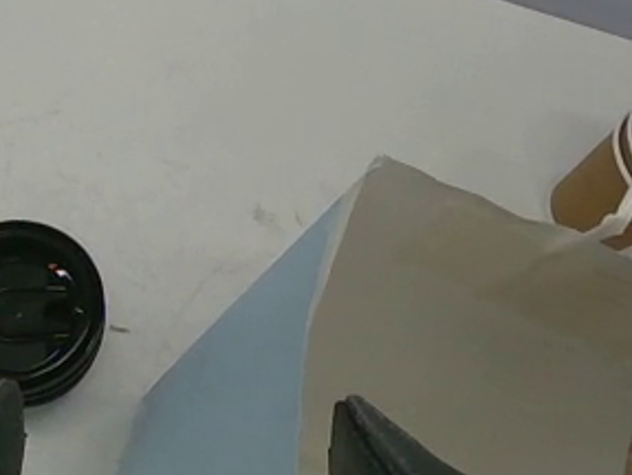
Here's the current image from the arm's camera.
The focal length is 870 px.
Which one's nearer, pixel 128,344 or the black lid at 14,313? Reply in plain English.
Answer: Of pixel 128,344 and the black lid at 14,313, the shallower in depth is the black lid at 14,313.
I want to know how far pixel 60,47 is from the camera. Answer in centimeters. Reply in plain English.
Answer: The z-distance from the camera to pixel 60,47 is 56.1 cm.
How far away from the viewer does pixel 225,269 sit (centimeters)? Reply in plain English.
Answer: Pixel 225,269 sits 54.0 cm from the camera.
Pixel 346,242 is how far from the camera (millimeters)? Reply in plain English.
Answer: Measured from the camera, pixel 346,242 is 258 mm away.
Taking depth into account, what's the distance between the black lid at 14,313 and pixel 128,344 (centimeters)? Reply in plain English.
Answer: Pixel 128,344 lies at a distance from the black lid at 14,313 of about 8.5 cm.
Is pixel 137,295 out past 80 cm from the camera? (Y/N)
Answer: N
